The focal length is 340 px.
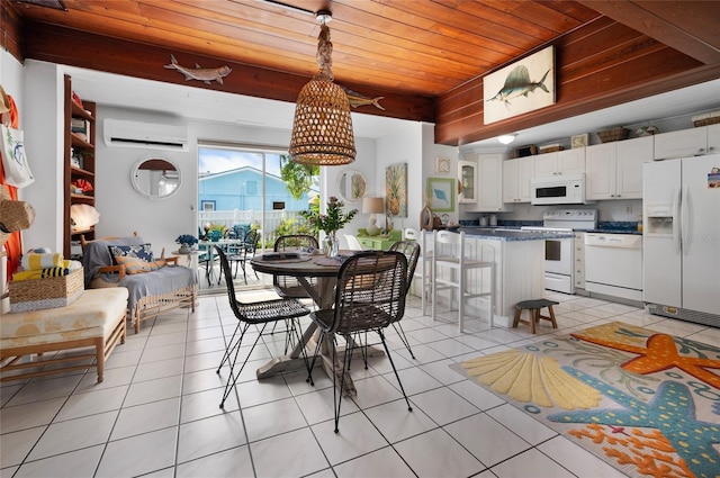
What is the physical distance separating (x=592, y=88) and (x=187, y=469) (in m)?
3.78

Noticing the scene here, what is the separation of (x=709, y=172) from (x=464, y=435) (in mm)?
3737

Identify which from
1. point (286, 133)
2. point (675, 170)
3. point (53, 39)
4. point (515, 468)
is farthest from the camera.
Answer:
point (286, 133)

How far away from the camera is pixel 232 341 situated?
2.96 m

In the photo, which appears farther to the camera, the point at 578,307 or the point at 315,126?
the point at 578,307

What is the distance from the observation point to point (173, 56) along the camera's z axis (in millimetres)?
3207

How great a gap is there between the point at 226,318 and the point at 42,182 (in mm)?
2003

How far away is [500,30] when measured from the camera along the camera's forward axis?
288 centimetres

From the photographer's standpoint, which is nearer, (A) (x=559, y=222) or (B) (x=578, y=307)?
(B) (x=578, y=307)

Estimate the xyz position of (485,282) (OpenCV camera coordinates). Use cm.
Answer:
(135, 47, 363)

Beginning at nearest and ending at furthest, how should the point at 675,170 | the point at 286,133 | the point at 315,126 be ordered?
the point at 315,126 → the point at 675,170 → the point at 286,133

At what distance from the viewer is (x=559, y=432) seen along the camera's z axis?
1722mm

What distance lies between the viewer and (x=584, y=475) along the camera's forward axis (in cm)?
144

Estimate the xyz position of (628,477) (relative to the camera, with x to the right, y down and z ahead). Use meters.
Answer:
(1.13, 1.01, 1.43)

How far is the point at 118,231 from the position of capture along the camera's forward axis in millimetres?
4316

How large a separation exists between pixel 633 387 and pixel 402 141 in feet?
12.9

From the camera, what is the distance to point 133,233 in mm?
4355

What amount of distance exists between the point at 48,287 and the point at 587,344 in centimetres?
410

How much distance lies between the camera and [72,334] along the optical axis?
2.18 metres

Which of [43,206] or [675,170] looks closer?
[43,206]

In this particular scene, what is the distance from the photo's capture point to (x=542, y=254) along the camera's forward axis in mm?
3637

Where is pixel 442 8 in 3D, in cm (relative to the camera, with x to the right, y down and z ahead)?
(62, -174, 255)

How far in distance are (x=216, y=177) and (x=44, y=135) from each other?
8.04ft
